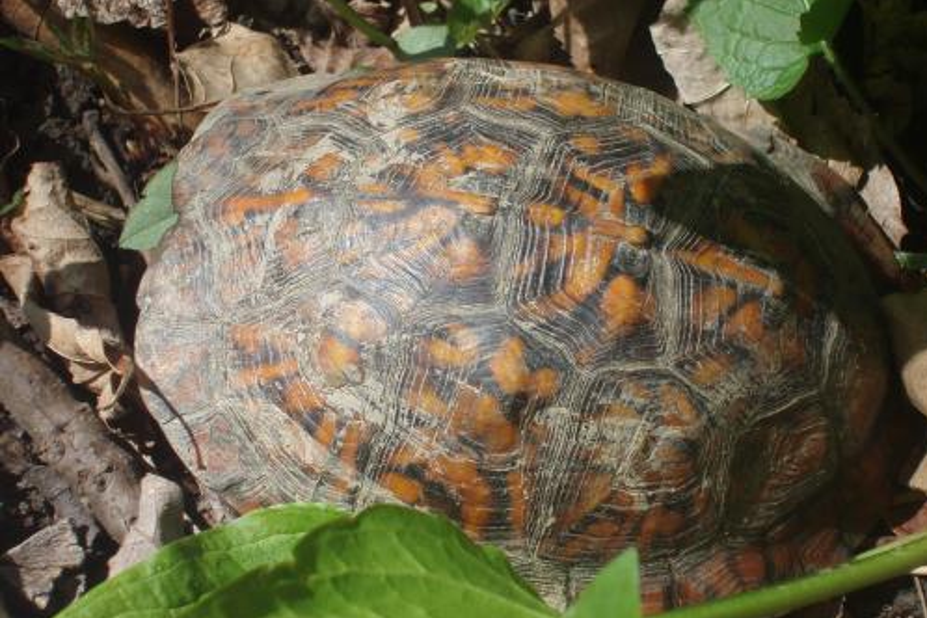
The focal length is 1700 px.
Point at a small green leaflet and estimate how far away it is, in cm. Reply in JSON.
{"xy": [151, 213], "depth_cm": 33.8}
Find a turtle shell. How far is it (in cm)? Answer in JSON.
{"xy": [512, 322], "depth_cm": 29.0}
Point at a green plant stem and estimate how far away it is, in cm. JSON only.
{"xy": [819, 581], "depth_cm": 26.5}
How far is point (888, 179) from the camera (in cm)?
34.9
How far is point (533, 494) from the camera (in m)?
0.297
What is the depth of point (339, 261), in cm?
29.7
